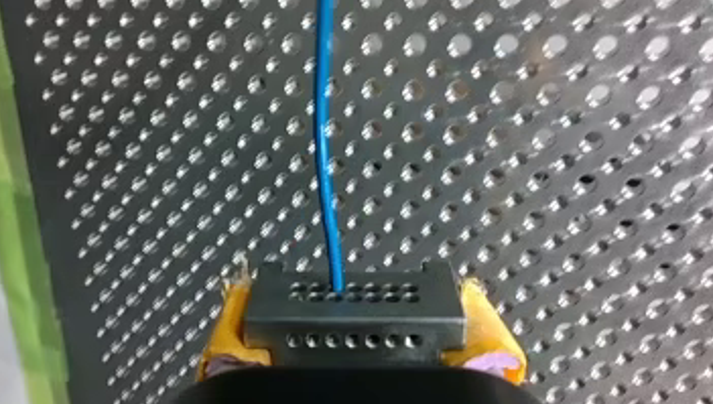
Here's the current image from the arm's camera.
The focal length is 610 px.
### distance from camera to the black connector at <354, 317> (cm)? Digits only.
11.0

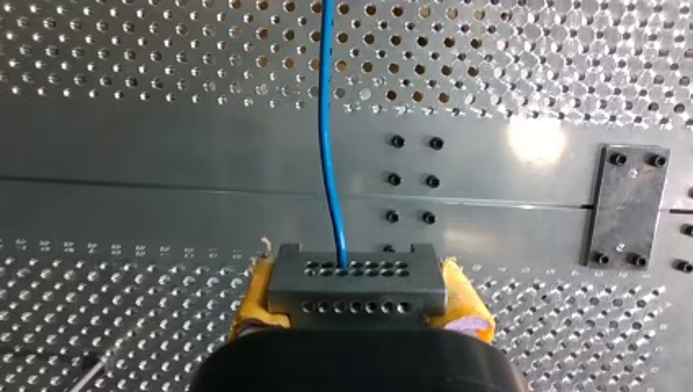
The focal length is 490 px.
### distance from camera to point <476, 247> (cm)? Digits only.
40.5

